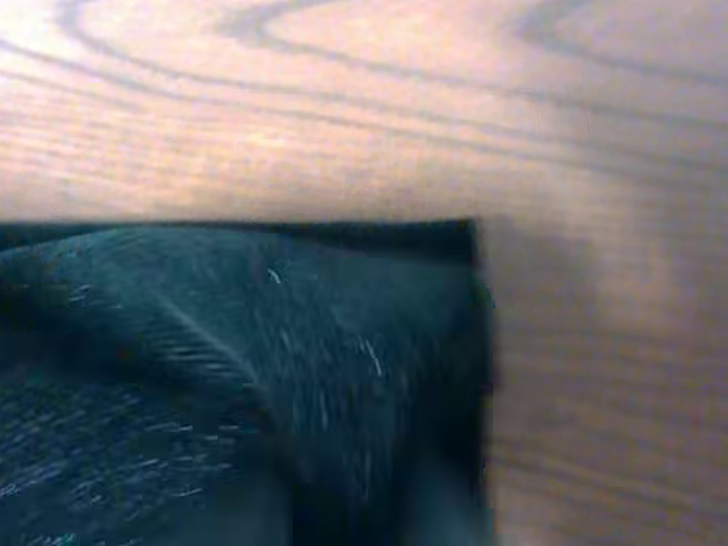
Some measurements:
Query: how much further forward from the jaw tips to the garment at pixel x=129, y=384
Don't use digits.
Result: seven centimetres
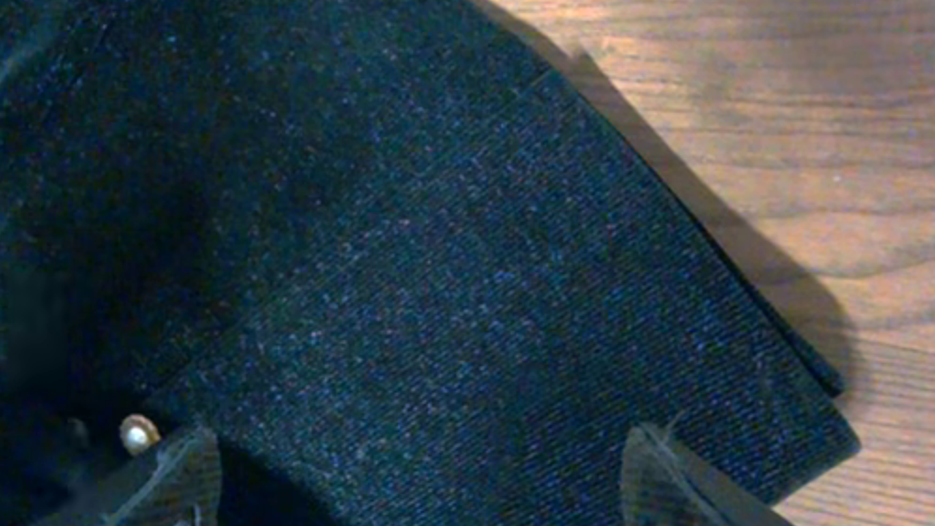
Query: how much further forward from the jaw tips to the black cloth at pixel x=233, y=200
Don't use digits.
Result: twenty centimetres
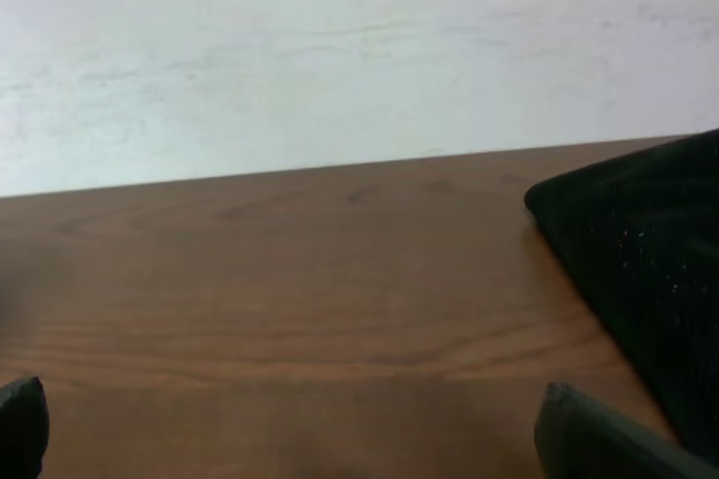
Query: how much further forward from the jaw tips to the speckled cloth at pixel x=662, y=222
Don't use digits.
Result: twenty-three centimetres
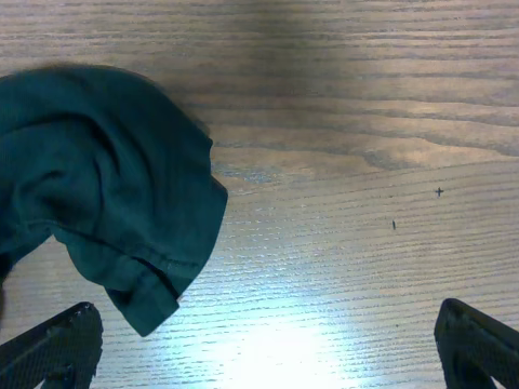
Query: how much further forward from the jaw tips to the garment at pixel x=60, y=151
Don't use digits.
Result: eleven centimetres
